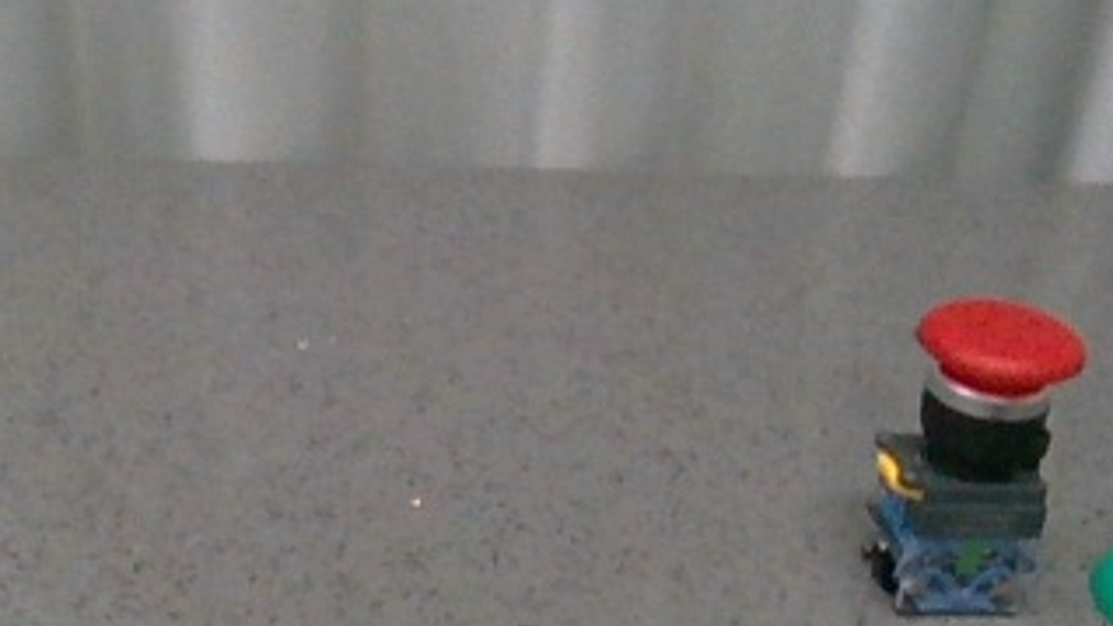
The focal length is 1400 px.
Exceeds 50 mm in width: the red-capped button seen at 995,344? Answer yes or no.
no
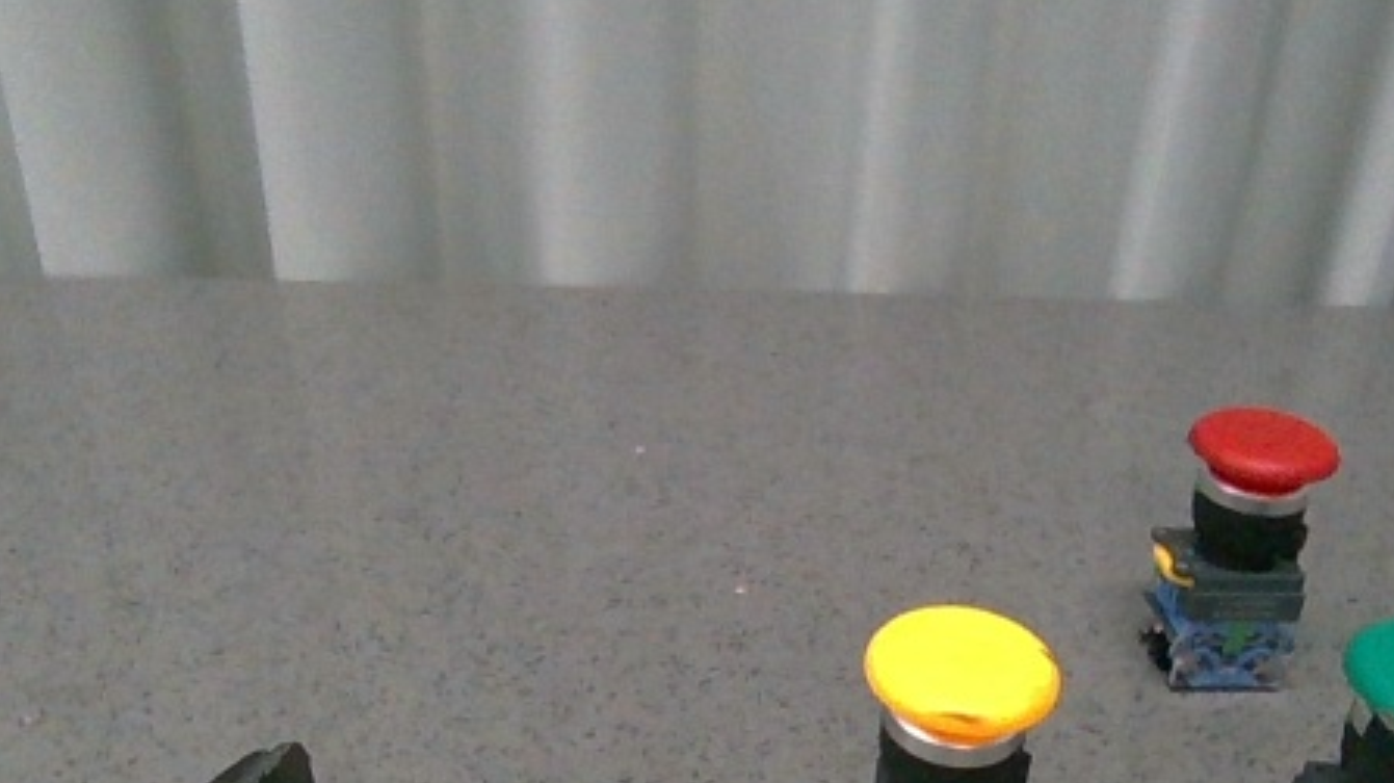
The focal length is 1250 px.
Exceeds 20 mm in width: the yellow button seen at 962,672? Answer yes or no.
yes
